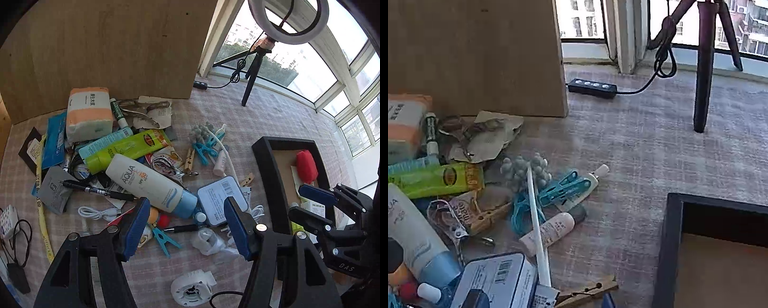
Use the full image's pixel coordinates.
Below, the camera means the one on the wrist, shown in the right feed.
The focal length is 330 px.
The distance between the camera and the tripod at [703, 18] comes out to 32.7 cm.
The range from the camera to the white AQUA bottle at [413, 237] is 27.3 cm.
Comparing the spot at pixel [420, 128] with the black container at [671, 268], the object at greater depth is the spot at pixel [420, 128].
